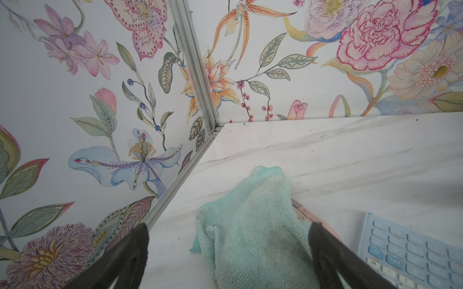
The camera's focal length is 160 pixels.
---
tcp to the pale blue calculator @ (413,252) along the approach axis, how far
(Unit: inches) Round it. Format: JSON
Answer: {"estimate_in": 1}
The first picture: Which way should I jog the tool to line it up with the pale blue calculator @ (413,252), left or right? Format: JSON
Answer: {"estimate": "right"}
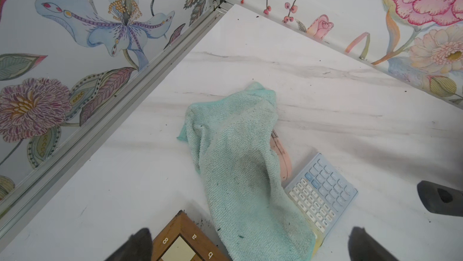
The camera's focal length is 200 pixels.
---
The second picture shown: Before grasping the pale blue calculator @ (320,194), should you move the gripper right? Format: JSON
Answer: {"estimate": true}
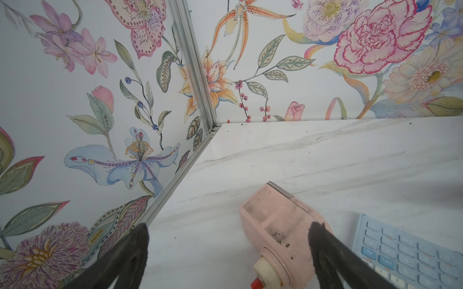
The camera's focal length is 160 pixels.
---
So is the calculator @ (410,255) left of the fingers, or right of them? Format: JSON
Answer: {"estimate": "right"}
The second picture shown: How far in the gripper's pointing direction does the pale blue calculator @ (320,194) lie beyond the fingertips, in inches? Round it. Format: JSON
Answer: {"estimate_in": 6}
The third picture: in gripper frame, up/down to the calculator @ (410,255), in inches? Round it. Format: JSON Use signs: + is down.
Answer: {"down_in": 3}
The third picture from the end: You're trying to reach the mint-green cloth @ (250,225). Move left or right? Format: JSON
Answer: {"estimate": "right"}
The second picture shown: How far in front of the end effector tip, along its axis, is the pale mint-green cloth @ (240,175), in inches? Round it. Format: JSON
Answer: {"estimate_in": 5}
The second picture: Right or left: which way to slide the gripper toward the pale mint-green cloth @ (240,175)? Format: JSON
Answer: {"estimate": "left"}
